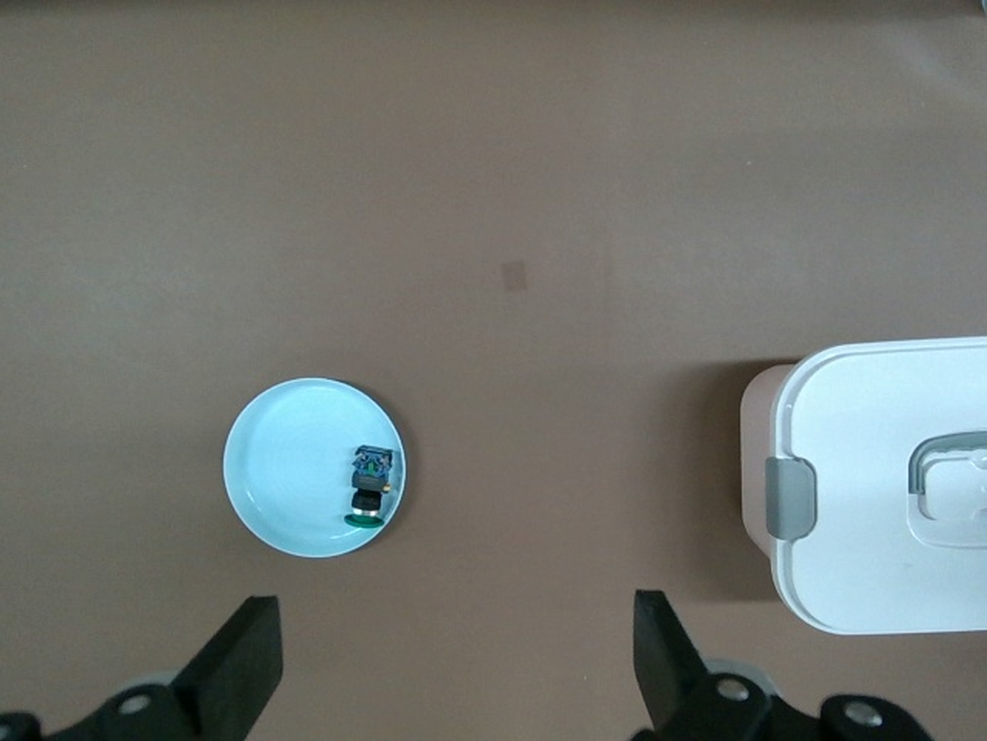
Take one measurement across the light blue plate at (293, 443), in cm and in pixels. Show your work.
True span ≈ 18.3 cm
Edges: (314, 378), (314, 556)
Apparent span = 556 - 378 = 178 px
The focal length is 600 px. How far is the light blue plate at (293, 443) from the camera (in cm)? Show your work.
Depth = focal length × true span / apparent span = 600 × 18.3 / 178 = 61.7 cm
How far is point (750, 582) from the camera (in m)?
0.626
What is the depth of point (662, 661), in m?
0.119
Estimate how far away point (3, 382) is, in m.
0.615
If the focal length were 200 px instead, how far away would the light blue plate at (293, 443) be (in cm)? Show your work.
Depth = focal length × true span / apparent span = 200 × 18.3 / 178 = 20.6 cm
